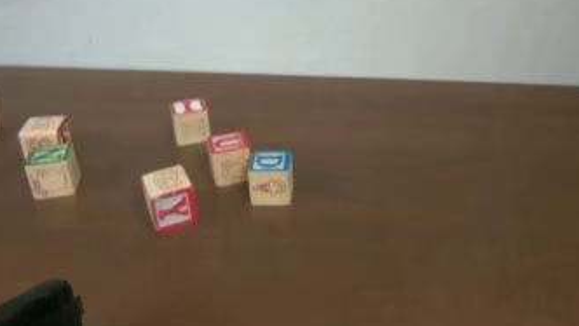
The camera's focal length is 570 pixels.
Let me know how far beyond pixel (454, 215) pixel (548, 60) sits along the viewing direction. -> 0.163m
Is pixel (391, 293) nearer than 0.2m to the camera or not? -> no
Estimate the camera's range to pixel (321, 93). -> 0.603m
Check which of pixel (339, 150) and pixel (79, 46) is farther from the camera. -> pixel (79, 46)
distance from pixel (34, 272) to pixel (321, 93)? -> 0.324m
